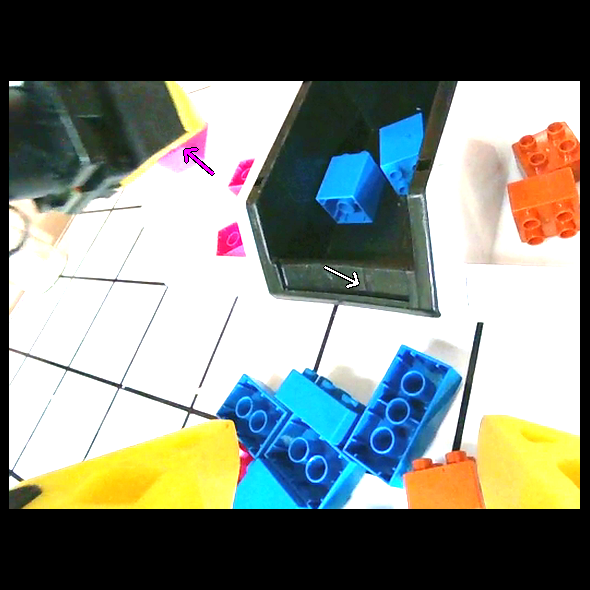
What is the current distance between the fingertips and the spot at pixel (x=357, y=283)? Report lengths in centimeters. 15.8 cm
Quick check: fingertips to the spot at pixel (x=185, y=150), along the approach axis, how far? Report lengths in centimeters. 22.1 cm
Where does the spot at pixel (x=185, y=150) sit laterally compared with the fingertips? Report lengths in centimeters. 10.8 cm to the left
